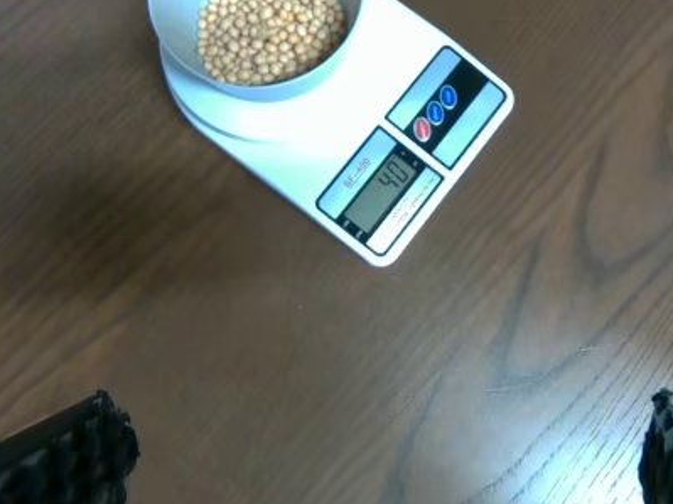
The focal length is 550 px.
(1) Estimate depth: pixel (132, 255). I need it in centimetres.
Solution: About 38 centimetres
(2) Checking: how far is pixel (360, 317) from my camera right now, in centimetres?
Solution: About 36 centimetres
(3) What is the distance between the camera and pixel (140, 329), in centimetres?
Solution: About 37 centimetres
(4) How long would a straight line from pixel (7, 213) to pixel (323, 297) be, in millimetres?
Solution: About 218 millimetres
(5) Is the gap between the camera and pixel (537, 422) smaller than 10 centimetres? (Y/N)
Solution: N
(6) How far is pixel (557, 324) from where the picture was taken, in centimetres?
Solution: About 35 centimetres
